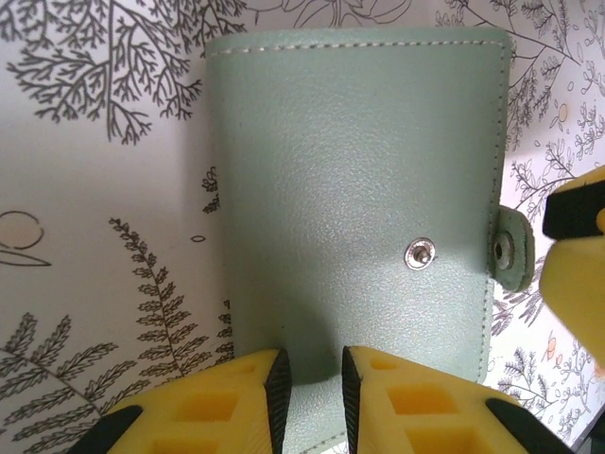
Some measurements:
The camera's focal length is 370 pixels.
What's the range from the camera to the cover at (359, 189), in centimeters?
Close to 8.3 centimeters.
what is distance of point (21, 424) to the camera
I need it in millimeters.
Around 71 millimeters.
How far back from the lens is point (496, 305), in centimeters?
It's about 17.2 centimeters away.
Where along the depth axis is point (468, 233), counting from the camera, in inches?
3.8 inches.
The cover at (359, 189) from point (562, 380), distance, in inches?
Close to 9.6 inches.
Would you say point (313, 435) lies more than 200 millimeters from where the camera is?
nope
